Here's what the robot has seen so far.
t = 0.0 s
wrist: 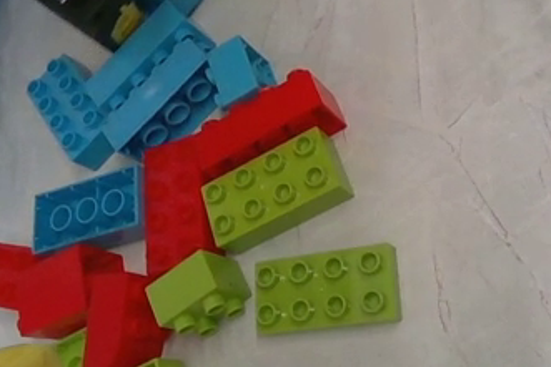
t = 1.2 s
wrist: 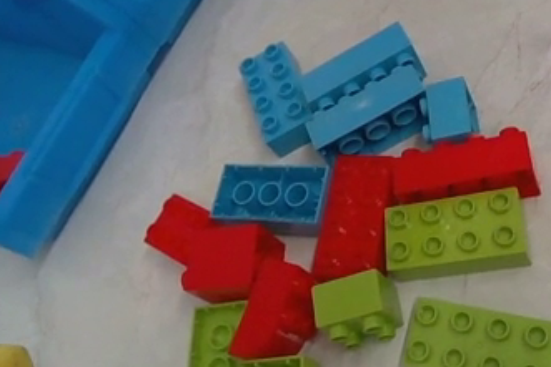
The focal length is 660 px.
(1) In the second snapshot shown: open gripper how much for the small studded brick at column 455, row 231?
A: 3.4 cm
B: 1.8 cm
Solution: A
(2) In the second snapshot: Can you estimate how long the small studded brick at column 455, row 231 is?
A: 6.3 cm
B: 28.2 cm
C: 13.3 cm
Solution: A
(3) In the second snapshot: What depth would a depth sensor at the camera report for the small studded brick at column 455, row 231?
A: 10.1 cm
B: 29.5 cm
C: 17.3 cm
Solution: B
